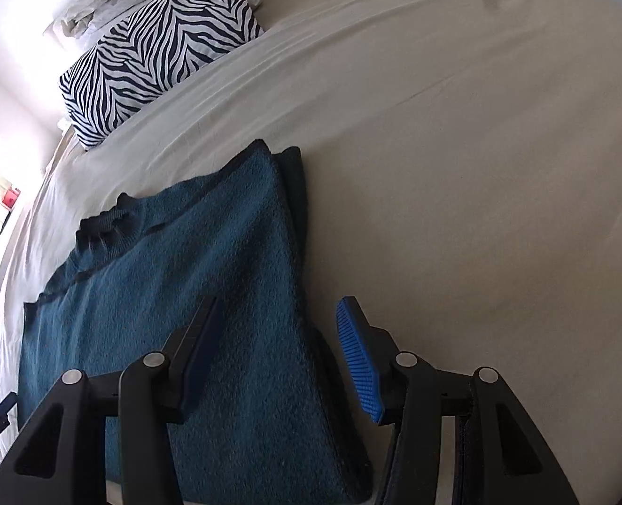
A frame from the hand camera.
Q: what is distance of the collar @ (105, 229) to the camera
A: 282 mm
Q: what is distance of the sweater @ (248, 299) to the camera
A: 153 mm
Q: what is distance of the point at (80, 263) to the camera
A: 280 mm
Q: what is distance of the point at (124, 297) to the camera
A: 208 mm
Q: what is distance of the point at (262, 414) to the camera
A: 115 mm
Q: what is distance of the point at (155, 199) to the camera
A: 262 mm
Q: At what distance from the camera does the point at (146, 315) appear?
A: 184 mm
